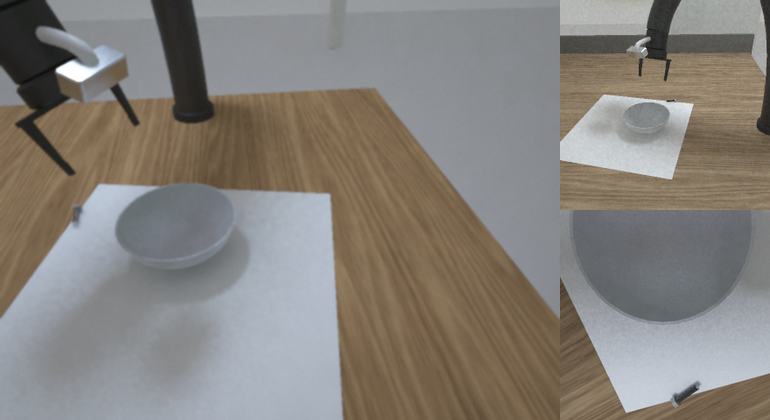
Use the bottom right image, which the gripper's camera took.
**For alignment with the bolt, is a rightward move of the end effector required? Format: JSON**
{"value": true}

**Would a 80 millimetres advance of the TCP along its approach vector fall short of the bowl? Format: JSON**
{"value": true}

**how far do the fingers have to go forward to get to the bolt
(in mm) Format: JSON**
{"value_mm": 86}

